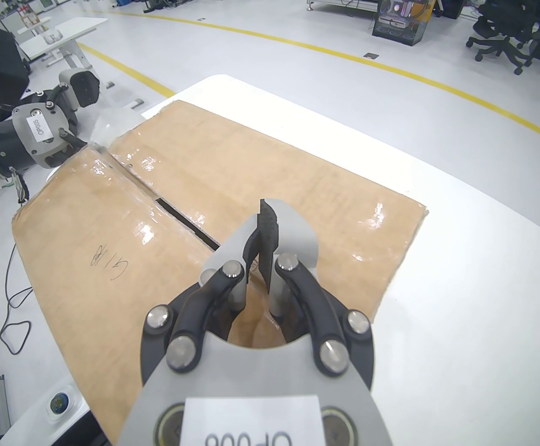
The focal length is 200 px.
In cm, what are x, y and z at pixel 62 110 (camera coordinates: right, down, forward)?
(-26.6, -14.2, 25.2)

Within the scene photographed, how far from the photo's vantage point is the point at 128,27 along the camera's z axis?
10.354 feet

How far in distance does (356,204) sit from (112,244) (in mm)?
198

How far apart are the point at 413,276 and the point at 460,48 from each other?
2.93 m

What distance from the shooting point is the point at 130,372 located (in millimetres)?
117

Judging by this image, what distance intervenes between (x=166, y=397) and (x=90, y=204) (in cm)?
19.3

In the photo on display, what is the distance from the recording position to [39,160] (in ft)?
0.74

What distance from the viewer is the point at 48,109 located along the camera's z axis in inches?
8.89

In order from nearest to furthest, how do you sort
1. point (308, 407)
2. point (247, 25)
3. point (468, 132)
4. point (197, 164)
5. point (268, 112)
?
1. point (308, 407)
2. point (197, 164)
3. point (268, 112)
4. point (468, 132)
5. point (247, 25)

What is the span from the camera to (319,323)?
0.06m

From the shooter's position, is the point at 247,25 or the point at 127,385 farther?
the point at 247,25

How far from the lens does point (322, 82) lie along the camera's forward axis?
5.349ft

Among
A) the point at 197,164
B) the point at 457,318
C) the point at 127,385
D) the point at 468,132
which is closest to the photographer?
the point at 127,385

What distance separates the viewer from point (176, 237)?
0.16 m

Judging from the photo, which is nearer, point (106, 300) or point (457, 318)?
point (106, 300)

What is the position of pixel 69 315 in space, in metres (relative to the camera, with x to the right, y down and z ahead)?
(-0.141, 0.072, 0.141)

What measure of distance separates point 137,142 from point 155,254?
147 mm

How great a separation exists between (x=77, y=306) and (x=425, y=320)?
36.4 cm

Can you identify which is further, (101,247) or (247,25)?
(247,25)

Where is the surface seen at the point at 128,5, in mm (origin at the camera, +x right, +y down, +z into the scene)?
(-2970, -4728, 4041)

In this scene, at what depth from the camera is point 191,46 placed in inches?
91.83

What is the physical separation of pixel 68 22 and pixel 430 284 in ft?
8.91

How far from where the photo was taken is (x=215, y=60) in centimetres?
205.8
